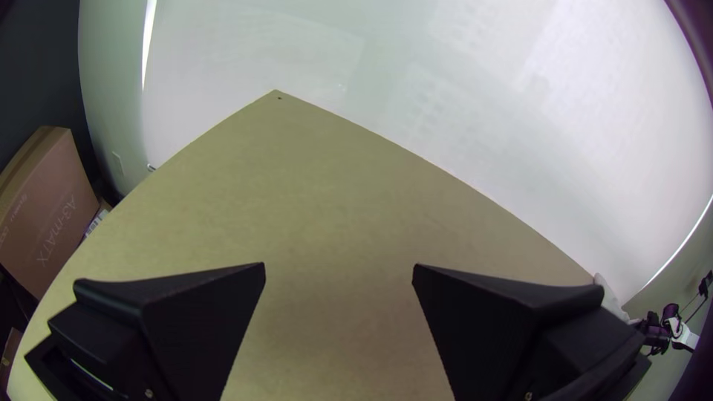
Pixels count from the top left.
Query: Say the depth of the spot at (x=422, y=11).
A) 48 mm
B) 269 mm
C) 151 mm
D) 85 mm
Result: B
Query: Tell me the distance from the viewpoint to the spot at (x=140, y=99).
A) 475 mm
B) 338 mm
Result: A
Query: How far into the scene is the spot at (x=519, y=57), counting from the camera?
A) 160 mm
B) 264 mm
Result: B
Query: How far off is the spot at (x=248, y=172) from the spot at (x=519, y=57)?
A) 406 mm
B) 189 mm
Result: A
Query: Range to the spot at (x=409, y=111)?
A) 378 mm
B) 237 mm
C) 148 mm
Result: A
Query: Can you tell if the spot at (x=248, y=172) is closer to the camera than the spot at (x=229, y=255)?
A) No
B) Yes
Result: A
